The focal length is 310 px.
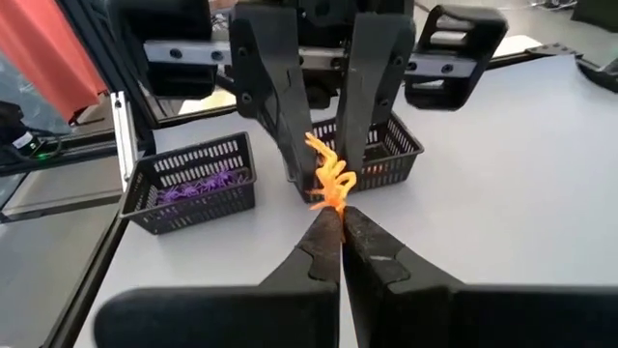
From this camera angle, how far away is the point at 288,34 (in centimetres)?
13.5

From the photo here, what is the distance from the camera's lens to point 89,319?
30.0 cm

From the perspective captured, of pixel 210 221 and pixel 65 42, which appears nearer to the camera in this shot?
pixel 210 221

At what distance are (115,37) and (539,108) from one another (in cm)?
52.5

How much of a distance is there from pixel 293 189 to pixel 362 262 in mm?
326

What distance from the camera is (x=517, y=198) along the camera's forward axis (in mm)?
337

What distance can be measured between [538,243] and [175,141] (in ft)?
1.591

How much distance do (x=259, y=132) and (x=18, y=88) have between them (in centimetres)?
212.7

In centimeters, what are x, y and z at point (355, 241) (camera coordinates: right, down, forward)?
(1.2, 1.7, 8.0)

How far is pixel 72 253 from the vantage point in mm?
1453

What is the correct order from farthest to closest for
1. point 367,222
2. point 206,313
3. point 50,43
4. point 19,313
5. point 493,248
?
point 50,43 > point 19,313 > point 493,248 > point 367,222 > point 206,313

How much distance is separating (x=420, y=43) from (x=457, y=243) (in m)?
0.220

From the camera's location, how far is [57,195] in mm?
1813

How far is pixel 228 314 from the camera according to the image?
0.035 meters

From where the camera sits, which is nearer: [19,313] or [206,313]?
[206,313]

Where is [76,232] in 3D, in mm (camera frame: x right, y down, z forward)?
(-1154, 299, 1554)

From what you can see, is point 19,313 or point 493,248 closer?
point 493,248

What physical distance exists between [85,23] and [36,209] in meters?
1.853

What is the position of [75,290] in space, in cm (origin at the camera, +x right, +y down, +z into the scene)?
(-24.7, 12.6, 33.1)

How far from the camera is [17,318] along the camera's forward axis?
4.076ft

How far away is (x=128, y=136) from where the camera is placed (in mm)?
455

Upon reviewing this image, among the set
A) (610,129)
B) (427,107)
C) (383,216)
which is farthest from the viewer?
(610,129)

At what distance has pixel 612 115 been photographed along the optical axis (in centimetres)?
41.6
